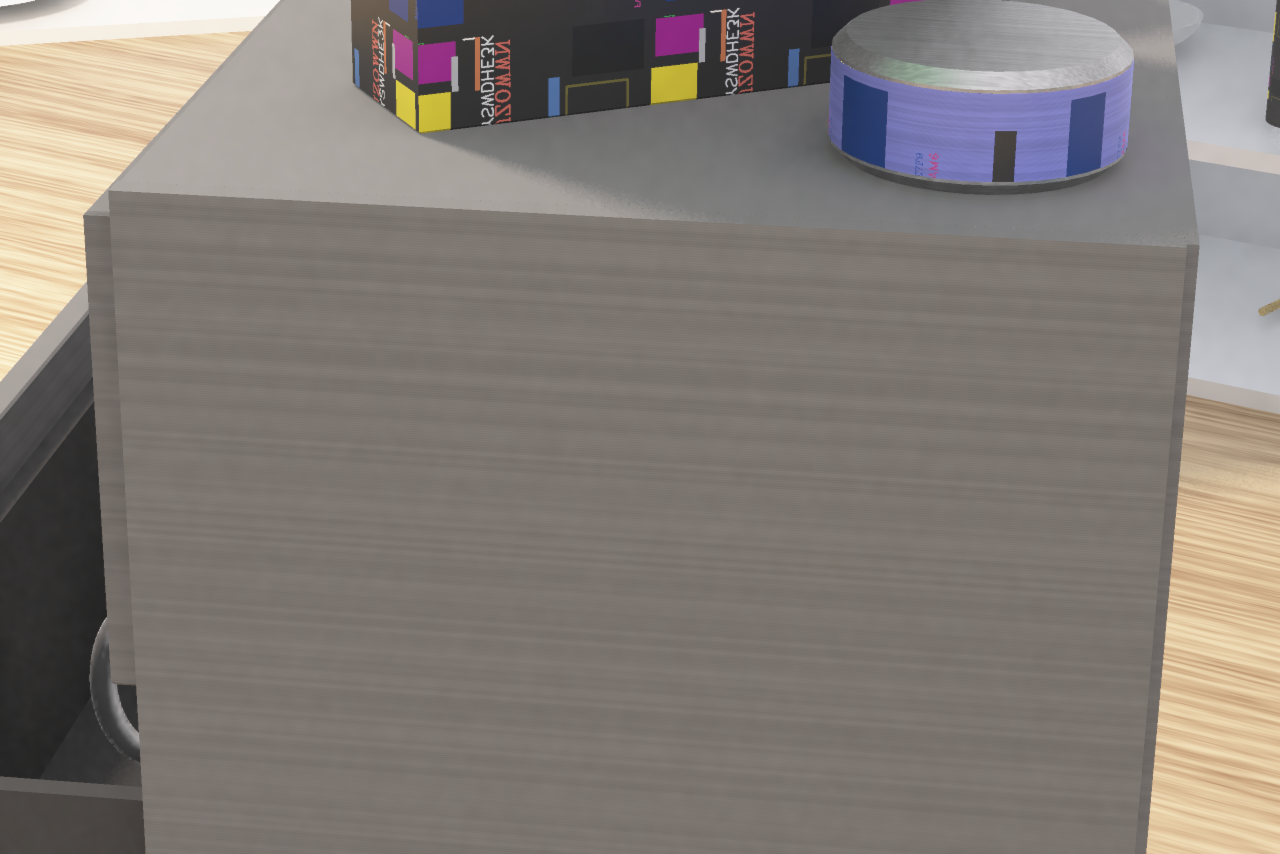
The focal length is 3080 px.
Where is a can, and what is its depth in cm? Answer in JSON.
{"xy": [980, 96], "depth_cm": 83.1}
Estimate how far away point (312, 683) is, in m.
0.89
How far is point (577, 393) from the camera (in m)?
0.84
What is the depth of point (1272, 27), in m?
2.19
